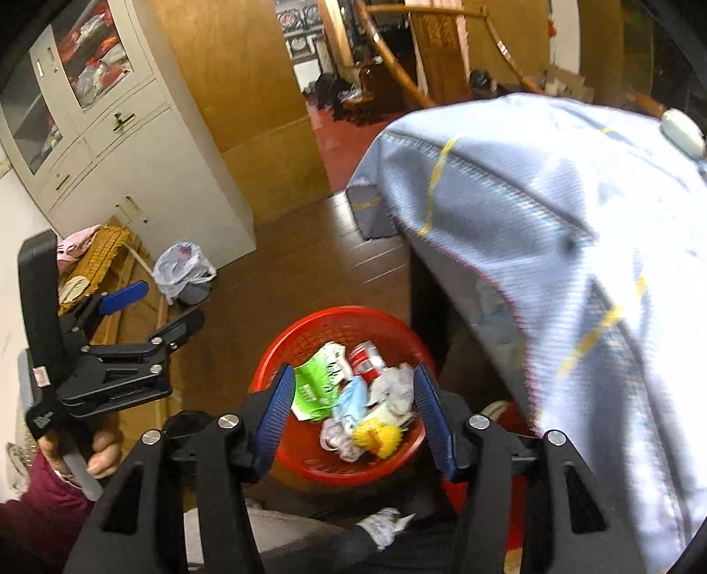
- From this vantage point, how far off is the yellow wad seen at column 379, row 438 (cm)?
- 26 cm
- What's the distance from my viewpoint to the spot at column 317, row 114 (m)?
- 3.14 m
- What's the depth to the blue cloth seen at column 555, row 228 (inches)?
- 4 in
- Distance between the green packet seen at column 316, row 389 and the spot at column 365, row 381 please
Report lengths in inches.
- 3 in
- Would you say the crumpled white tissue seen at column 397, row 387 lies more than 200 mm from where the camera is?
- Yes
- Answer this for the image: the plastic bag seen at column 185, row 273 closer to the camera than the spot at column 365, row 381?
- No
